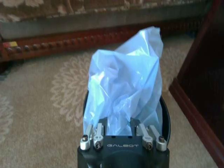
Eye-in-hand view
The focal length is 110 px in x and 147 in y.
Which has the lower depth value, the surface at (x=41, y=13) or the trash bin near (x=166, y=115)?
trash bin near (x=166, y=115)
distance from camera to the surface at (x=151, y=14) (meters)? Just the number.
0.771
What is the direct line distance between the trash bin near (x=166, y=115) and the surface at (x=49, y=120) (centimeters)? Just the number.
50.7
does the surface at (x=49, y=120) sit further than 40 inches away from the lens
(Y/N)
N.
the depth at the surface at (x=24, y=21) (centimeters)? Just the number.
49.7
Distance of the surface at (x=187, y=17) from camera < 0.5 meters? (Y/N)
N.
